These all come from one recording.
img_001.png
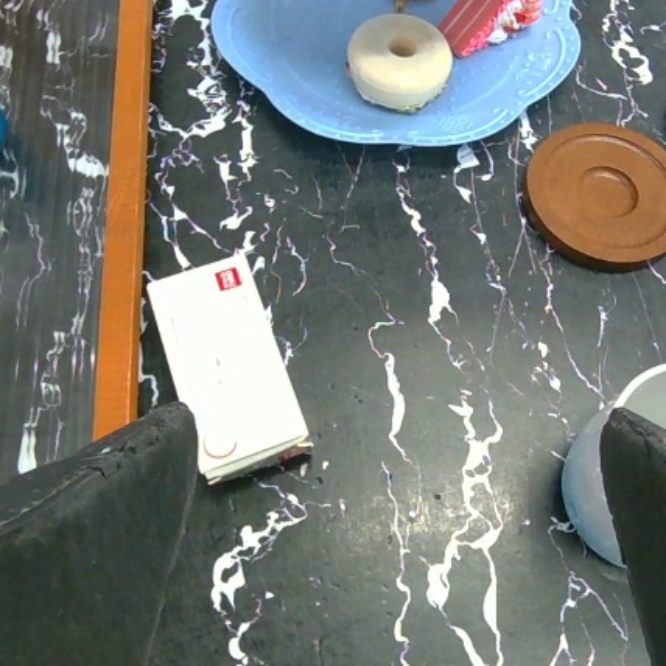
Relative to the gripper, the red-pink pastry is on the right.
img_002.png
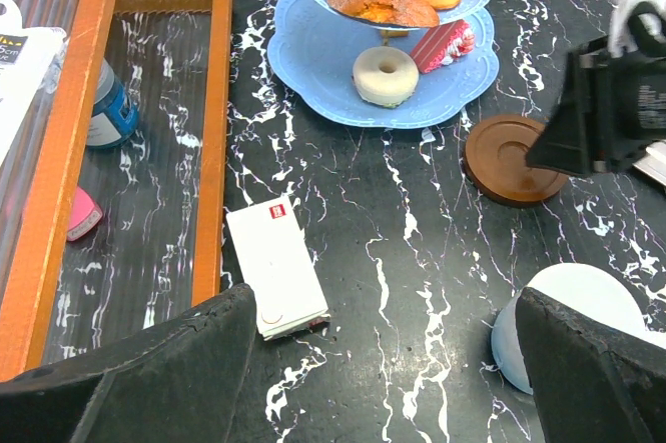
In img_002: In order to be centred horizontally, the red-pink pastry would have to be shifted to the left.
